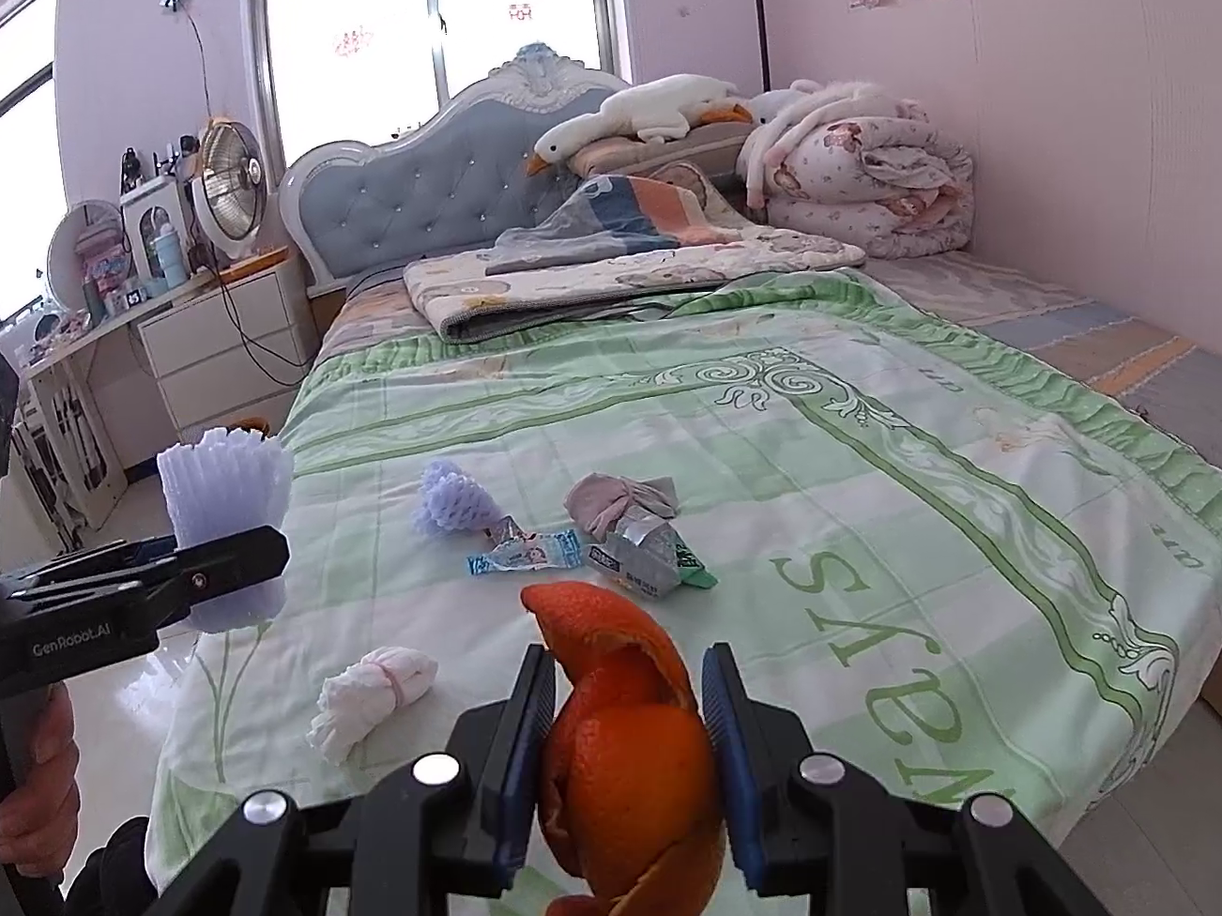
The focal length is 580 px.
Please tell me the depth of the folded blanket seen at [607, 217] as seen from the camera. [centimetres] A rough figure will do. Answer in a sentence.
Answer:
The depth of the folded blanket seen at [607, 217] is 146 cm.
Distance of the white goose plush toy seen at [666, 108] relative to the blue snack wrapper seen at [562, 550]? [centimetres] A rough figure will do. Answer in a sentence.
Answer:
Taking depth into account, the blue snack wrapper seen at [562, 550] and the white goose plush toy seen at [666, 108] are 179 cm apart.
